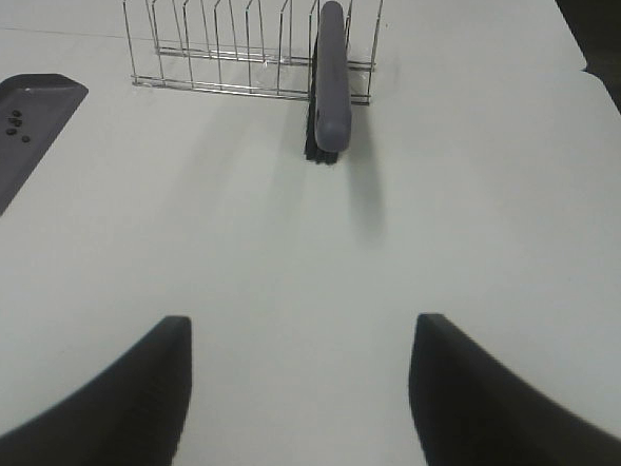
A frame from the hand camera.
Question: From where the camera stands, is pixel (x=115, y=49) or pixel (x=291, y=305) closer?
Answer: Pixel (x=291, y=305)

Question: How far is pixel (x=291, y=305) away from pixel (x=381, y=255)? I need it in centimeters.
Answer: 9.7 centimeters

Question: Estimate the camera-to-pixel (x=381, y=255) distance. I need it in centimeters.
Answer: 47.5 centimeters

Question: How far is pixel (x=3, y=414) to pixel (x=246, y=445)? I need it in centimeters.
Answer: 16.9 centimeters

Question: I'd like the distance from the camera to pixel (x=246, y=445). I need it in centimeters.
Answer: 36.0 centimeters

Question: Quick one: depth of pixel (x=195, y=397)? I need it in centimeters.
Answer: 10.6 centimeters

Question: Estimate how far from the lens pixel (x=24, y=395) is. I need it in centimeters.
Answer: 37.7 centimeters

